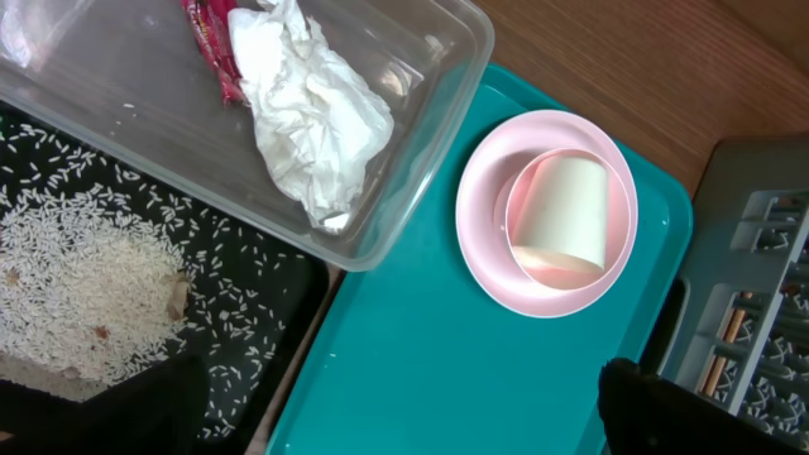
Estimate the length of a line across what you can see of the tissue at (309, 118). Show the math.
True span ≈ 14.1 cm
Edges: (229, 24), (363, 182)
Span in pixels = sqrt((363 - 229)^2 + (182 - 24)^2) = 207 px
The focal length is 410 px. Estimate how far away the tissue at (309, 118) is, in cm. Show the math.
Depth = focal length * true span / span in pixels = 410 * 14.1 / 207 = 27.9 cm
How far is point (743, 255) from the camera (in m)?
0.37
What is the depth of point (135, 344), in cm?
30.8
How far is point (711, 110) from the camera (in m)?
0.44
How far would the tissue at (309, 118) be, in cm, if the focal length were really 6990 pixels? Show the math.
Depth = focal length * true span / span in pixels = 6990 * 14.1 / 207 = 476.1 cm
